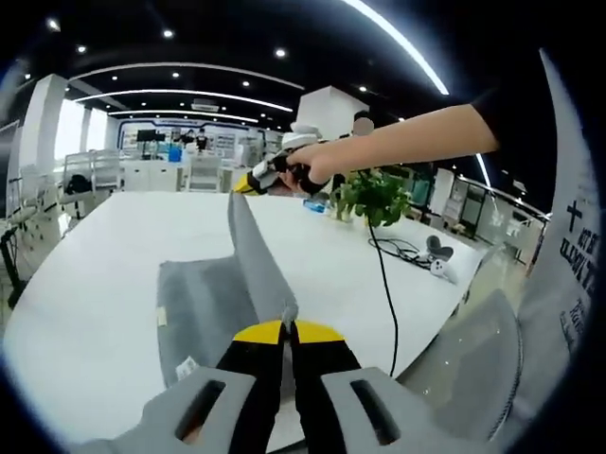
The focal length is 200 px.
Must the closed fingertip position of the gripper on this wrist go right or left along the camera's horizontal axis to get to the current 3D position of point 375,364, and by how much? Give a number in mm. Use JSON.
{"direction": "right", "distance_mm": 128}

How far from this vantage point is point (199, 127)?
16.705 ft

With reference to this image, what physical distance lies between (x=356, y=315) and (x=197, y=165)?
2904 millimetres

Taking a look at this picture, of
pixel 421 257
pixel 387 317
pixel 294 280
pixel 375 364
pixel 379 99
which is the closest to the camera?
pixel 375 364

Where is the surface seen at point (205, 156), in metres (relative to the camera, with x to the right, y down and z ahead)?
(-1.338, -1.092, 2.598)

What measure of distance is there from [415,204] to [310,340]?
7.153ft

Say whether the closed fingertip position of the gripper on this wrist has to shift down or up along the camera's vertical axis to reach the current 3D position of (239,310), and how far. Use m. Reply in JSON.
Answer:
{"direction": "down", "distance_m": 0.089}

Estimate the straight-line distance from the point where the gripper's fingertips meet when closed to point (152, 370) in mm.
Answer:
229

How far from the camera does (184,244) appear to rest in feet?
1.60

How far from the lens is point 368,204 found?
846 millimetres

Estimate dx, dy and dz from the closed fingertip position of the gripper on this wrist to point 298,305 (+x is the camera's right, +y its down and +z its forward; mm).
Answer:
(6, 95, 251)

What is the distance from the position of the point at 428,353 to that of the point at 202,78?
540.0 cm

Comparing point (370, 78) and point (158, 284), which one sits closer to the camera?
point (158, 284)

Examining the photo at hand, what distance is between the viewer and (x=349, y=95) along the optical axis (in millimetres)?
3243

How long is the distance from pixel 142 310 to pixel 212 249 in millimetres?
278

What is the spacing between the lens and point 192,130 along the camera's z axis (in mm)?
5033

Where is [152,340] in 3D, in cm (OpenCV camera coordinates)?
(-21.0, 16.1, 20.3)

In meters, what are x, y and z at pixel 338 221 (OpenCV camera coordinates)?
(0.216, -0.047, 1.037)

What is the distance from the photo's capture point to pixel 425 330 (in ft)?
1.10

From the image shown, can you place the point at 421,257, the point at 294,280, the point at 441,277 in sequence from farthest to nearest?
1. the point at 421,257
2. the point at 441,277
3. the point at 294,280

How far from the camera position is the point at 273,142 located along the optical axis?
5.89 meters

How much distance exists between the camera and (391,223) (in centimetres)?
89.0

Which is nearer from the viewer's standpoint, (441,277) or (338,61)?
(441,277)

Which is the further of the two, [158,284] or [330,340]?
[158,284]

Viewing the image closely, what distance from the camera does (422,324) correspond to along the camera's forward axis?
0.35 m

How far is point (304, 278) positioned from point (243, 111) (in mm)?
6541

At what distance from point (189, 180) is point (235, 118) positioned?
13.552 ft
